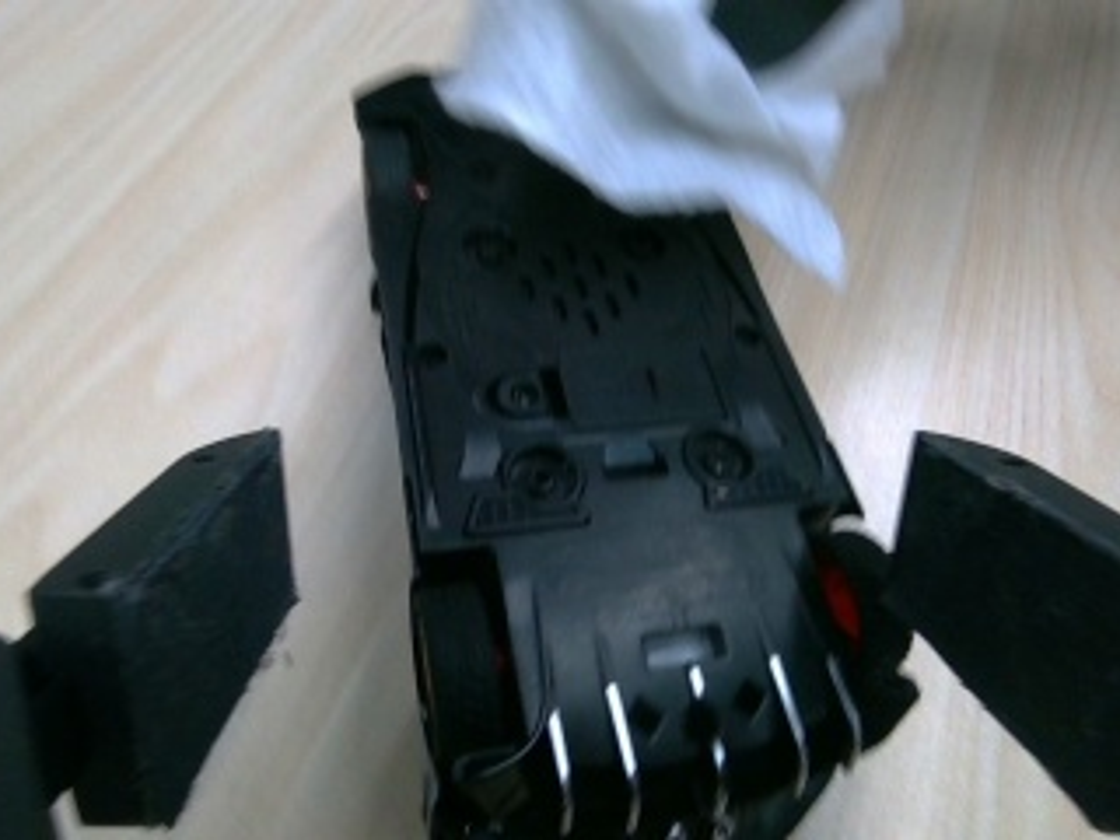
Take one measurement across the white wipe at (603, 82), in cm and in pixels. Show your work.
Actual size ≈ 5.9 cm
Endpoints: (467, 52), (843, 137)
Size in pixels = √((843 − 467)² + (137 − 52)²) = 385 px
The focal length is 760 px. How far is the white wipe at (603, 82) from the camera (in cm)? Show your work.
Depth = focal length × actual size ÷ size in pixels = 760 × 5.9 ÷ 385 = 11.6 cm
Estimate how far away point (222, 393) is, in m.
0.155
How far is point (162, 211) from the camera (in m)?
0.177
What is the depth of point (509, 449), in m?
0.096
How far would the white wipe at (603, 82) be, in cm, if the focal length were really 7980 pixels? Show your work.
Depth = focal length × actual size ÷ size in pixels = 7980 × 5.9 ÷ 385 = 122.3 cm
